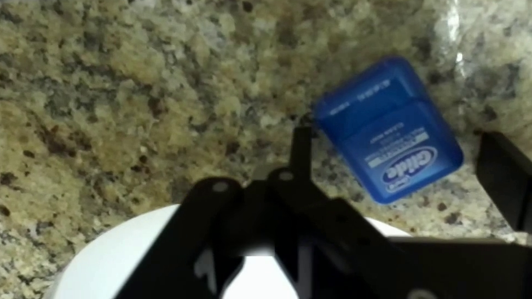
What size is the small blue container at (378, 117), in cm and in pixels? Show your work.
Real size ≈ 4.9 cm
Edge pixels: (354, 78), (422, 186)
Size in the image = √((422 - 354)² + (186 - 78)²) = 128 px
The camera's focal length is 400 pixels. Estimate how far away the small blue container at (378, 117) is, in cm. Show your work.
Depth = focal length × real size / size in the image = 400 × 4.9 / 128 = 15.3 cm
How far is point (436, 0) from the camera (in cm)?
14.4
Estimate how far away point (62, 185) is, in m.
0.189
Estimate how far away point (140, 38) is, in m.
0.161
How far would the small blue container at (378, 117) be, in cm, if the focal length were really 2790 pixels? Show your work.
Depth = focal length × real size / size in the image = 2790 × 4.9 / 128 = 106.8 cm
